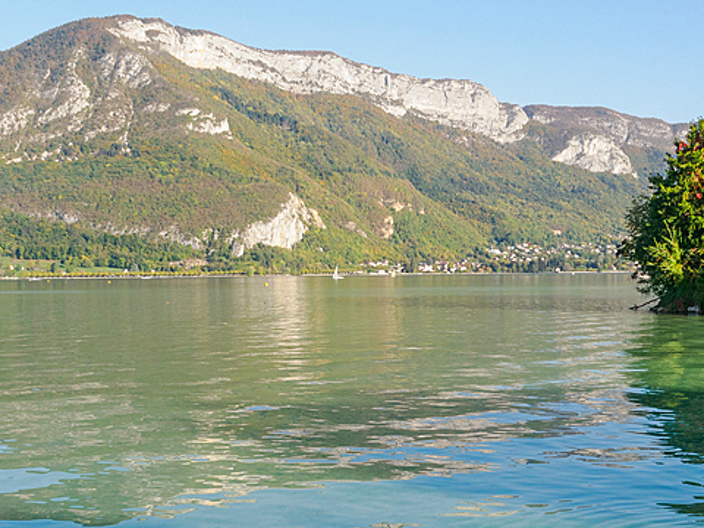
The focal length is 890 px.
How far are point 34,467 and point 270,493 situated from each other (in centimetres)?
595

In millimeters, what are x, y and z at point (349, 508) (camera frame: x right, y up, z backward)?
(-28, -4325, -15687)

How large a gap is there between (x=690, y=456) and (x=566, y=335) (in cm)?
3277

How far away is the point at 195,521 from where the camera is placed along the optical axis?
15.3 metres

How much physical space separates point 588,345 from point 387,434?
24.6 metres

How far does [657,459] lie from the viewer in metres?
18.1

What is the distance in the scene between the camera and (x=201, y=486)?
17.8 m

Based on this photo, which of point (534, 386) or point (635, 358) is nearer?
point (534, 386)

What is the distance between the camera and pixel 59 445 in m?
22.3

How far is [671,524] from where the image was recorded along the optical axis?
44.3ft

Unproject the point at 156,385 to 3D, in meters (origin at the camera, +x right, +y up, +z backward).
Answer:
(-6.81, -4.38, -33.07)

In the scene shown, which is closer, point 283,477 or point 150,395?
point 283,477

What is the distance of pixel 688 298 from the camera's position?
6292cm

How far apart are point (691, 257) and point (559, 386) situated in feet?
119

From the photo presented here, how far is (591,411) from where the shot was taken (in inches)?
973

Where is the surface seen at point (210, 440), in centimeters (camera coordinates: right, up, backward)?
(-337, -434, -2228)

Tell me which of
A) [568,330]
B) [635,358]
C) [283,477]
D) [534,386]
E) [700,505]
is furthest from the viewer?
[568,330]

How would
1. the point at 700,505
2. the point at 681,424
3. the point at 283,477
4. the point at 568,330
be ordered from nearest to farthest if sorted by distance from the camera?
the point at 700,505 < the point at 283,477 < the point at 681,424 < the point at 568,330

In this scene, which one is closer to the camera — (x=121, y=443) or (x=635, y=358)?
(x=121, y=443)

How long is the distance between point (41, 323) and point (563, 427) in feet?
170

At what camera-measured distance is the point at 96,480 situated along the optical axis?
18586 mm

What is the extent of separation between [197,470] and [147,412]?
805 centimetres

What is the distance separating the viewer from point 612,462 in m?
18.0
